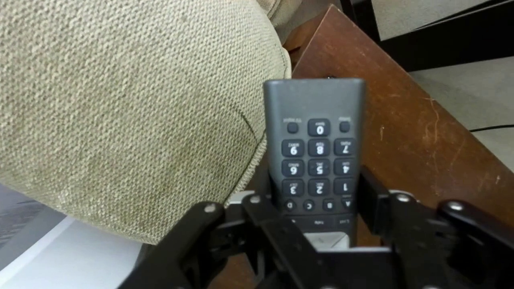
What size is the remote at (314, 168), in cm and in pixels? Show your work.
Actual size ≈ 7.7 cm
Opposite edges: (314, 79), (314, 232)
Size in pixels = 232 − 79 = 153 px
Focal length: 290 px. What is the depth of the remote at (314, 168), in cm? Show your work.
Distance from the camera = focal length × actual size / size in pixels = 290 × 7.7 / 153 = 14.6 cm
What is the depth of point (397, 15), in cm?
120.6
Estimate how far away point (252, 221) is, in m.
0.109
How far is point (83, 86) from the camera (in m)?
0.178
